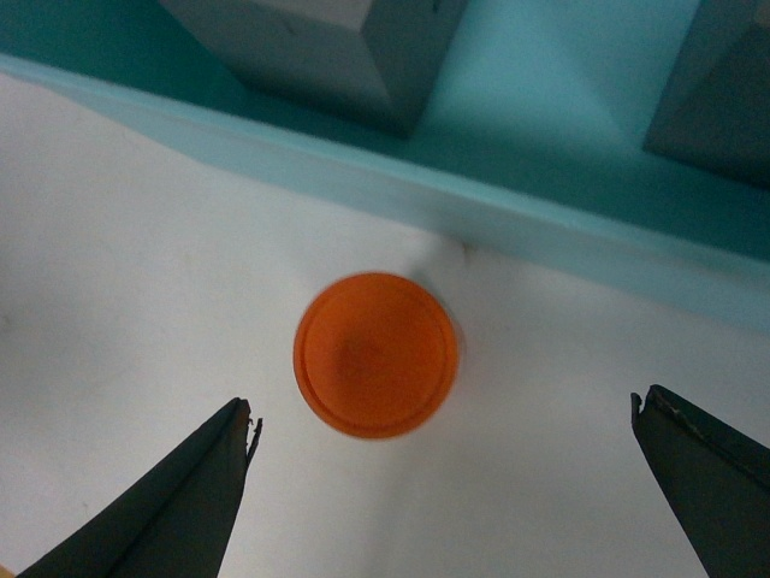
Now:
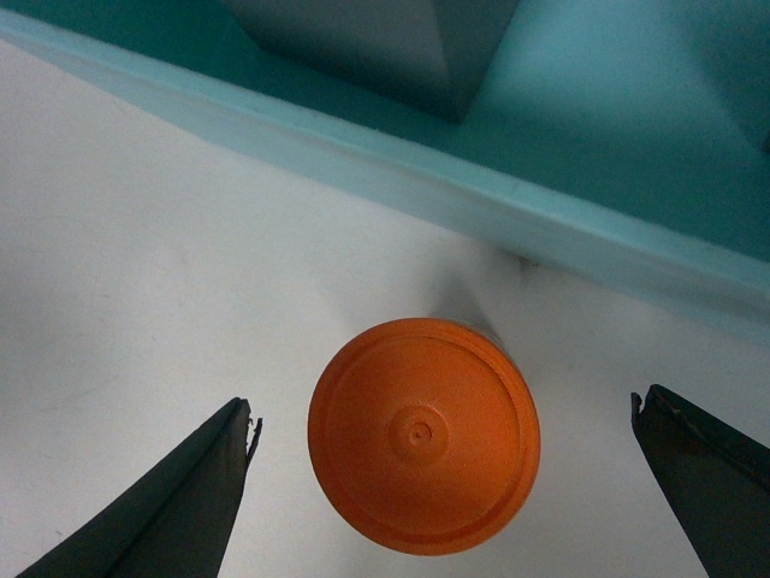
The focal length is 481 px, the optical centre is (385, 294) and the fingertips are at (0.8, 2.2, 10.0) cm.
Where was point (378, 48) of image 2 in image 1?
[338, 85]
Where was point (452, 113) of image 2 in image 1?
[401, 132]
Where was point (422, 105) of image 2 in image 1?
[378, 127]
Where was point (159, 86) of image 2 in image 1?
[162, 114]
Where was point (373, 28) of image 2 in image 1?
[332, 70]
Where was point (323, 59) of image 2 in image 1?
[297, 93]
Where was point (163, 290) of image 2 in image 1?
[169, 290]
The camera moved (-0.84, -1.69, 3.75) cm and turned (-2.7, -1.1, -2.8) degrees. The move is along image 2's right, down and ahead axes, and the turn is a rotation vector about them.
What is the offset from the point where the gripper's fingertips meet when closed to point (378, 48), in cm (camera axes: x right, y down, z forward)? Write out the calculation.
In image 1: (338, 85)
Lens distortion: small
With the camera's turn undone = (338, 85) rotated by (2.7, 1.1, 2.8) degrees = (357, 56)
Disparity in x = 357 - 378 = -21 px
Pixels from centre = 357 - 385 = -28 px
Depth = (focal length * move right - pixels from centre * move ahead) / disparity = (481 * (-0.84) - (-28) * 3.75) / (-21) = (-404.04 - (-105)) / (-21) = -299.04 / (-21) = 14.2 cm
Right of the camera = (x - centre x) * depth / focal length = (378 - 385) * 14.2 / 481 = -0.2 cm
Down from the camera = (y - centre y) * depth / focal length = (48 - 294) * 14.2 / 481 = -7.3 cm
Offset = (right, down, depth) - fingertips = (-0.2, -7.3, 14.2) - (0.8, 2.2, 10.0) = (-1.0, -9.5, 4.2) cm
Is that point where the fingertips would close? no
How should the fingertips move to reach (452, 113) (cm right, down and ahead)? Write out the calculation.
In image 1: (401, 132)
Lens distortion: small
With the camera's turn undone = (401, 132) rotated by (2.7, 1.1, 2.8) degrees = (419, 107)
Disparity in x = 419 - 452 = -33 px
Pixels from centre = 419 - 385 = 34 px
Depth = (focal length * move right - pixels from centre * move ahead) / disparity = (481 * (-0.84) - 34 * 3.75) / (-33) = (-404.04 - 127.5) / (-33) = -531.54 / (-33) = 16.1 cm
Right of the camera = (x - centre x) * depth / focal length = (452 - 385) * 16.1 / 481 = 2.2 cm
Down from the camera = (y - centre y) * depth / focal length = (113 - 294) * 16.1 / 481 = -6.1 cm
Offset = (right, down, depth) - fingertips = (2.2, -6.1, 16.1) - (0.8, 2.2, 10.0) = (1.4, -8.3, 6.1) cm
Is that point where the fingertips would close? no
